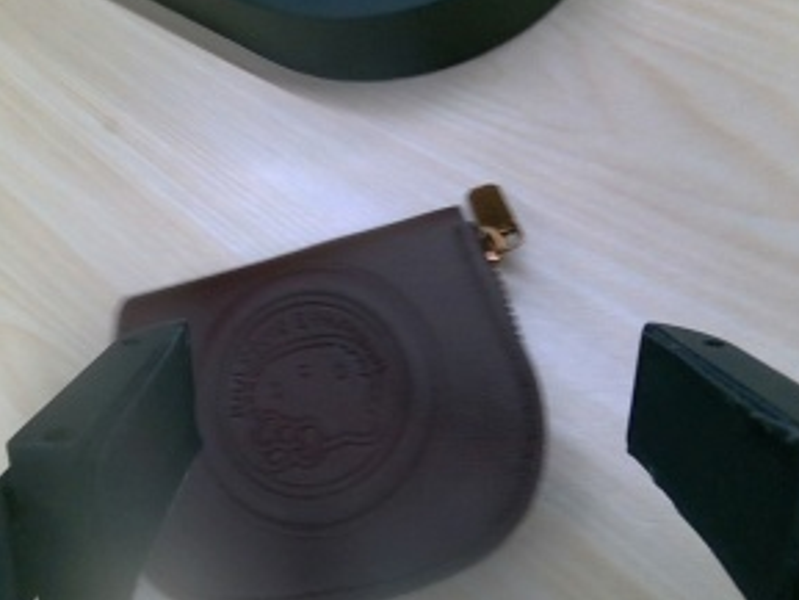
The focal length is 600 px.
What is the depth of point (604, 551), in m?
0.146
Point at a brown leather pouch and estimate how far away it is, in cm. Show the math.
Position in the image: (360, 482)
Opposite edges: (286, 255), (372, 598)
Span in the image = √((372 - 286)² + (598 - 255)²) = 354 px
Real span ≈ 8.5 cm
Depth = focal length × real span / span in the image = 600 × 8.5 / 354 = 14.4 cm
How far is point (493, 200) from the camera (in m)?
0.172
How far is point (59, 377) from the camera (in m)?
0.195
